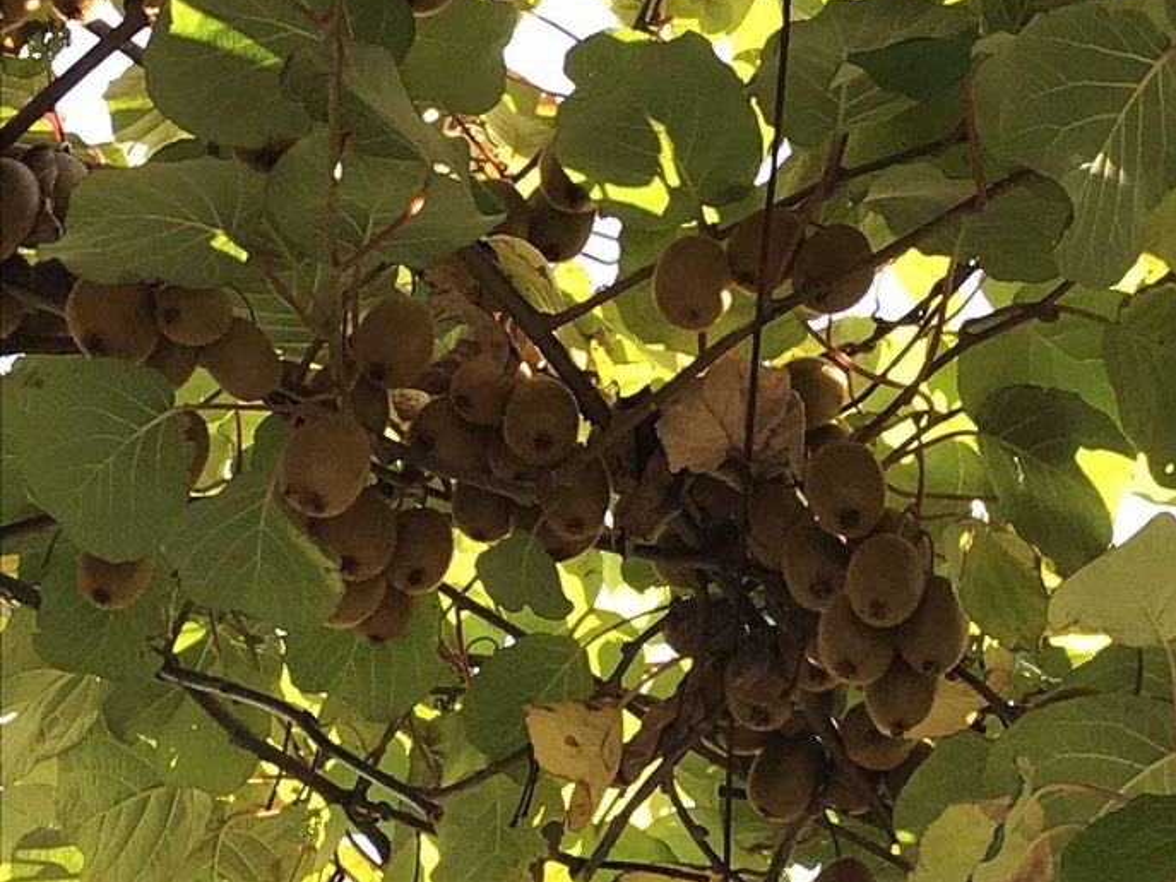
the cluster of kiwi fruit @ [764, 264] distance from viewpoint: 4 ft
